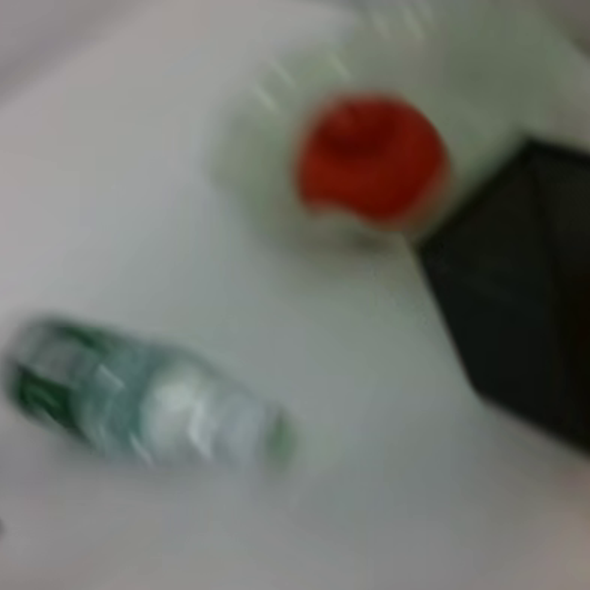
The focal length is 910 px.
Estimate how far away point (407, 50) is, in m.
0.59
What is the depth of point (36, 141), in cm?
70.5
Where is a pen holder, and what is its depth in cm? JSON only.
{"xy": [559, 288], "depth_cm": 31.6}
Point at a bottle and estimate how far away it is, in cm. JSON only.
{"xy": [143, 400], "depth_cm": 41.1}
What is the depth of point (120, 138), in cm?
66.9
